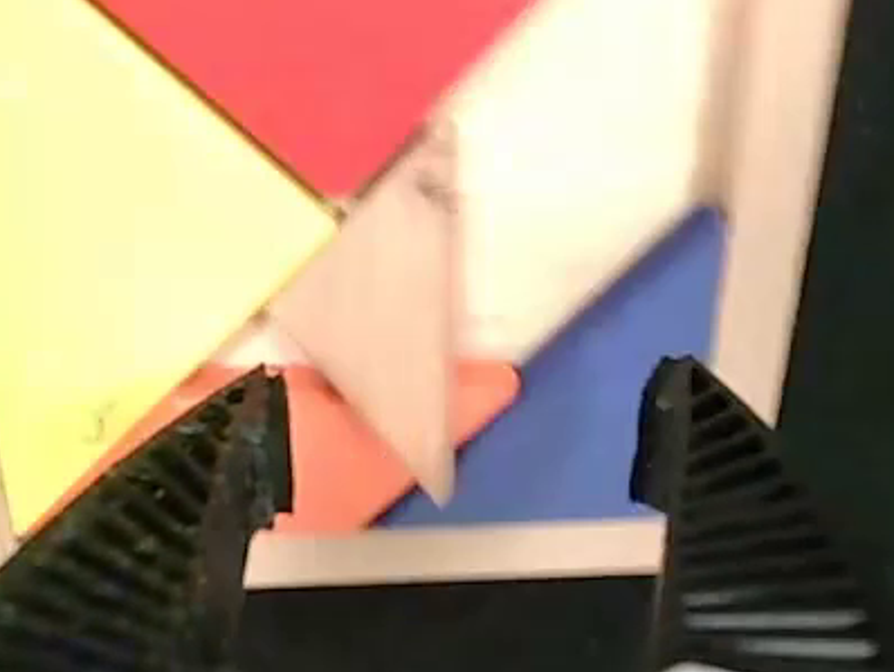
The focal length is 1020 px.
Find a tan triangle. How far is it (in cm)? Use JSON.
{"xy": [369, 311], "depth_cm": 14.2}
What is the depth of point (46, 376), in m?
0.14
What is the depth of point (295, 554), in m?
0.16
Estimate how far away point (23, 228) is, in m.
0.14
